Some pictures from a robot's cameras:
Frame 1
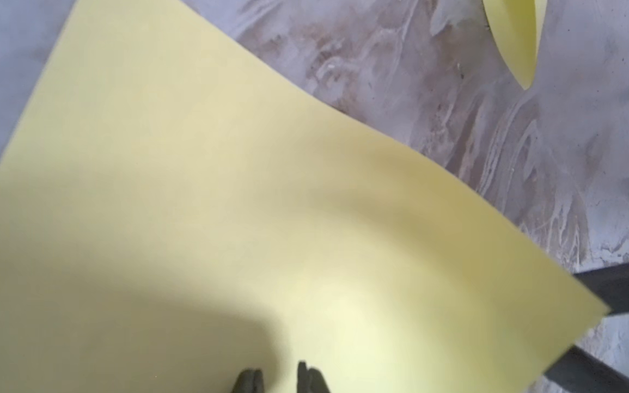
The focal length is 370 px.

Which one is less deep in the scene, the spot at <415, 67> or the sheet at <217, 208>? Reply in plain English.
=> the sheet at <217, 208>
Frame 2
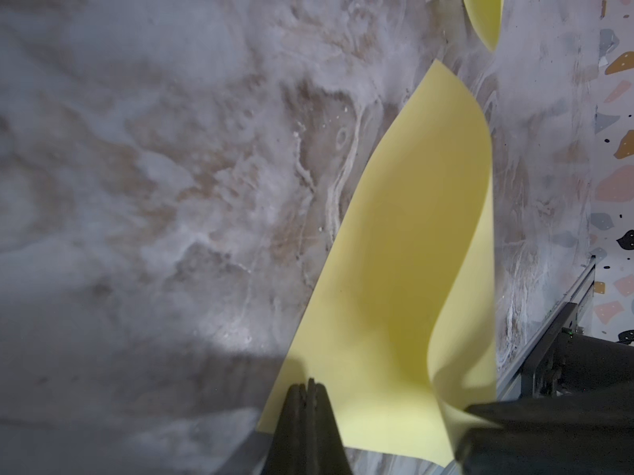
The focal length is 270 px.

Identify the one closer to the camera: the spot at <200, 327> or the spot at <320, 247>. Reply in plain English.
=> That would be the spot at <200, 327>.
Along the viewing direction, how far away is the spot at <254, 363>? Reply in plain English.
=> The camera is 3.3 inches from the spot at <254, 363>.
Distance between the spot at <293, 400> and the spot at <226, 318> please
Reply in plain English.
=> The distance is about 1.3 inches.
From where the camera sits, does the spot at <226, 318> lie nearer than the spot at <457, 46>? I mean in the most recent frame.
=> yes
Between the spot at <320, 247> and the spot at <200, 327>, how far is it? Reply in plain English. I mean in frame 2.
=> The distance is about 1.9 inches.
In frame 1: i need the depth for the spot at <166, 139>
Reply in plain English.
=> Around 2.9 inches.
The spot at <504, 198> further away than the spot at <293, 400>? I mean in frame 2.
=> yes
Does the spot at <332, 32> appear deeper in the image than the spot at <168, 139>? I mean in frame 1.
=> yes
